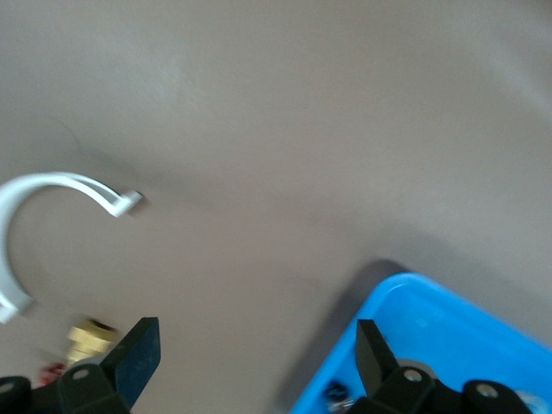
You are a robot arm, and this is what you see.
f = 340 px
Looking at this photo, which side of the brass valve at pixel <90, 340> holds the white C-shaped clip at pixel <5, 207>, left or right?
left
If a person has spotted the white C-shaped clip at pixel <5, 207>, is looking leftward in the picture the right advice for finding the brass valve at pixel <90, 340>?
no
